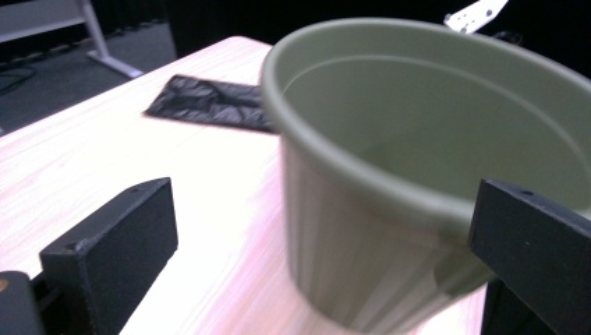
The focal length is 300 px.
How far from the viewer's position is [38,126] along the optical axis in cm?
43.1

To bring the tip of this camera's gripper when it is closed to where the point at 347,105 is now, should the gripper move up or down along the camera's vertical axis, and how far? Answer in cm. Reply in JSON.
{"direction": "up", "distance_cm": 6.3}

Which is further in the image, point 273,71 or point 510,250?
point 273,71

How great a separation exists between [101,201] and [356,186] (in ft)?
1.070

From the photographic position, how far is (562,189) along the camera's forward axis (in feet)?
0.603

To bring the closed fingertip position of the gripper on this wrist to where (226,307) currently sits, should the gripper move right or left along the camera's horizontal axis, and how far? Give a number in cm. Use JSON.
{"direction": "left", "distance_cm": 7.1}

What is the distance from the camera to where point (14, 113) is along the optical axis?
147.4 centimetres

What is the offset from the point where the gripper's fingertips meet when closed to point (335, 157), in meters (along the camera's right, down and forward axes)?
(0.008, -0.011, 0.025)

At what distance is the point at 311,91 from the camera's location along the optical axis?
0.817 ft

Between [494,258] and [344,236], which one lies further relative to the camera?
[344,236]

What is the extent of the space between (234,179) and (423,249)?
0.918 ft

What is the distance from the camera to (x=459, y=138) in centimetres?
26.6

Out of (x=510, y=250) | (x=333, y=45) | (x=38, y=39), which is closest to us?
(x=510, y=250)

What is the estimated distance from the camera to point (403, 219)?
0.129 meters

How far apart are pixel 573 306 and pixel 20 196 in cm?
46.2

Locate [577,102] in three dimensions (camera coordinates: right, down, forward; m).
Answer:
(0.186, -0.042, 0.197)

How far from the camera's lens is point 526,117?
0.738ft

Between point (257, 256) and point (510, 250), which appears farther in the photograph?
point (257, 256)

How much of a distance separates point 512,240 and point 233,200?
311 mm

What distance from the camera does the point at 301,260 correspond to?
0.744 feet

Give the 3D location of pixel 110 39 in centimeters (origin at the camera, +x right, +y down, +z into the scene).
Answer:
(-133.2, -92.4, 217.6)

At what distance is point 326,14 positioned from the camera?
1.336 metres

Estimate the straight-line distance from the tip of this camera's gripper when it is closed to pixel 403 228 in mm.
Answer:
49

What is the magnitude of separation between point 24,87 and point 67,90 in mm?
228

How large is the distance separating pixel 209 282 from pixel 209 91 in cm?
34.0

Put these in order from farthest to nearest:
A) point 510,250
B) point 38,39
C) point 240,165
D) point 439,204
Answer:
point 38,39, point 240,165, point 439,204, point 510,250

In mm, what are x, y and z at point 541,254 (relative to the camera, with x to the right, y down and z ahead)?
(56, 20, 68)
